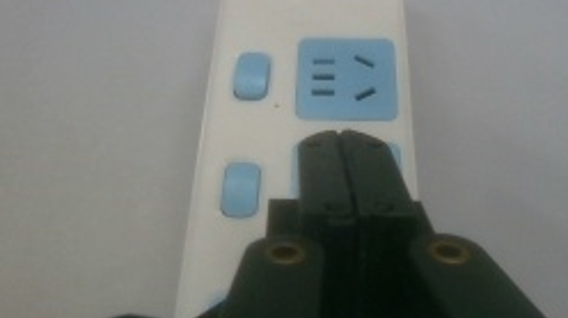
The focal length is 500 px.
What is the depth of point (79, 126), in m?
0.203
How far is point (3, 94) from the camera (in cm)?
21.2
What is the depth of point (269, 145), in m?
0.163
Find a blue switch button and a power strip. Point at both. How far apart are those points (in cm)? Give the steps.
Blue switch button: at (243, 172), depth ≈ 15.8 cm
Power strip: at (310, 72), depth ≈ 17.5 cm
Offset in the image plane ≈ 4.0 cm
Depth offset = 17.5 - 15.8 = 1.7 cm
Total distance = sqrt(offset in the image plane^2 + depth offset^2) = sqrt(4.0^2 + 1.7^2) = 4.3 cm
